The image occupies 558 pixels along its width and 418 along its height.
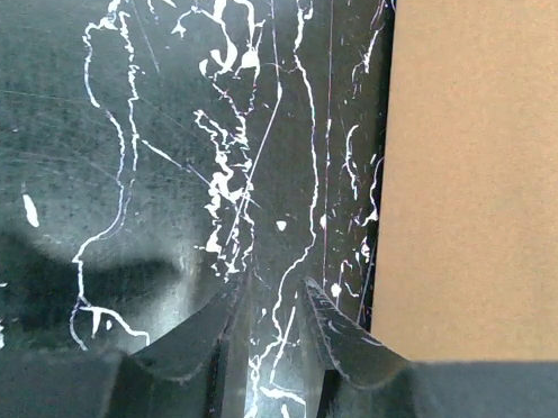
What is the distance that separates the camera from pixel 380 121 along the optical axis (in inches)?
9.79

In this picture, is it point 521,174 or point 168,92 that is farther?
point 521,174

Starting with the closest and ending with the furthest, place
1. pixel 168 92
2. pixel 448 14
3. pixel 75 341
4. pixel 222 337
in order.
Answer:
pixel 222 337 < pixel 75 341 < pixel 168 92 < pixel 448 14

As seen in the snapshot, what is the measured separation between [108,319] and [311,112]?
13.0cm

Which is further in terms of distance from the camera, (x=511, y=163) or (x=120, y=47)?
(x=511, y=163)

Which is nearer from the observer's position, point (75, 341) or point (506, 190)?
point (75, 341)

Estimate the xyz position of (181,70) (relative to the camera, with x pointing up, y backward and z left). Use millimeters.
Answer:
(54, -173, 38)

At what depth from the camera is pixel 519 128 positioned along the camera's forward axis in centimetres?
20.9

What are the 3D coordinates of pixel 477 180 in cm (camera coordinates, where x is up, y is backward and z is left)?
(1.4, -21.6, -9.8)

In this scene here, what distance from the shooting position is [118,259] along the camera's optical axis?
0.508ft

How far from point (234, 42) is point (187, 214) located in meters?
0.076

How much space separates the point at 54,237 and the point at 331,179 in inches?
5.13

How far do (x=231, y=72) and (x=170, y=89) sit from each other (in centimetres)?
3.0

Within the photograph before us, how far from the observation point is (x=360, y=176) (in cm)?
23.7

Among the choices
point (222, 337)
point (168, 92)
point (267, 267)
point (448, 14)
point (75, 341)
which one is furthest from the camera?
point (448, 14)

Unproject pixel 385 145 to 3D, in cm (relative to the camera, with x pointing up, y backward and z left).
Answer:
(3.6, -25.0, -6.0)

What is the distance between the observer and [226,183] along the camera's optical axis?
0.184 m

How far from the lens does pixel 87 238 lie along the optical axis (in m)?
0.148

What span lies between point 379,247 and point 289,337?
76 mm

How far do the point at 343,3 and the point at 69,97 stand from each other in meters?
0.151

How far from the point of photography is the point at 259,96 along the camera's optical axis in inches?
7.71

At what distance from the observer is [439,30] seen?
9.29 inches

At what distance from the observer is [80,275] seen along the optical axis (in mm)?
146
